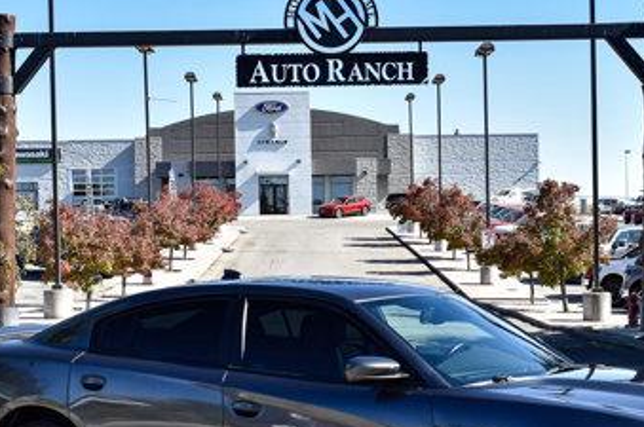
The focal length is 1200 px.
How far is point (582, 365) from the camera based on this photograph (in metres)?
6.53

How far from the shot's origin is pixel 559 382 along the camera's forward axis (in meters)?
5.81

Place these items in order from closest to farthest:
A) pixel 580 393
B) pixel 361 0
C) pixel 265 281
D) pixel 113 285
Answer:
pixel 580 393, pixel 265 281, pixel 361 0, pixel 113 285

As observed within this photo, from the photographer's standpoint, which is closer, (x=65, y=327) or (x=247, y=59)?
(x=65, y=327)

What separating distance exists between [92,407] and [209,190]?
51979 millimetres

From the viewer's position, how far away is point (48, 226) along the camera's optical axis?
2991cm

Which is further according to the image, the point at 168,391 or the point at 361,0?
the point at 361,0

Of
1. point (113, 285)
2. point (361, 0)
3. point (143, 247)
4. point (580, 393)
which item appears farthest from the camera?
point (113, 285)

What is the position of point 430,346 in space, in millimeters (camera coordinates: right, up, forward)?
(544, -668, 6006)

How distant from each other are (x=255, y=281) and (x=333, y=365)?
860 mm

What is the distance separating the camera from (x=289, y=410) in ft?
19.5

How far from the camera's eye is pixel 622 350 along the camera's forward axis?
1971cm

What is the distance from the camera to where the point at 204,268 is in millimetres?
43147

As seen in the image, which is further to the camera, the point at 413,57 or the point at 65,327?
the point at 413,57

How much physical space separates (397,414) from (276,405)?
694 millimetres

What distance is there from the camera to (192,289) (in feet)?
22.0

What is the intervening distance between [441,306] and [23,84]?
53.0 ft

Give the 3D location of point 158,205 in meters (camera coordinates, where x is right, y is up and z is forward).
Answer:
(-6.03, 0.27, 44.80)

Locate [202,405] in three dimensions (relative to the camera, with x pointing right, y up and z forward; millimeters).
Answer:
(-622, -998, 6245)

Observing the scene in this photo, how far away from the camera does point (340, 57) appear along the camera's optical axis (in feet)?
68.4

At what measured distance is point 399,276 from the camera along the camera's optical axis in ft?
122

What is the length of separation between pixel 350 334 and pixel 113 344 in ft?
5.00

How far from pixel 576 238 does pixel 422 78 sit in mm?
8321
